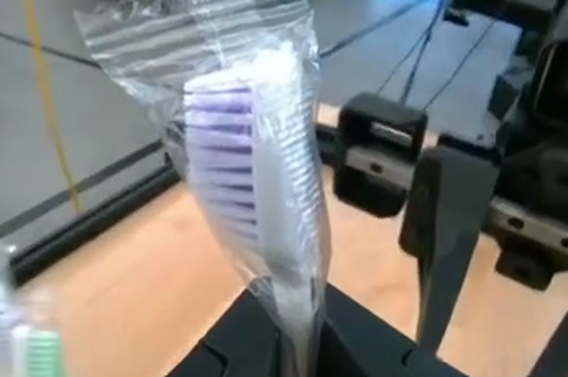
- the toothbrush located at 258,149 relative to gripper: Left 7 mm, up 34 mm, back 13 mm
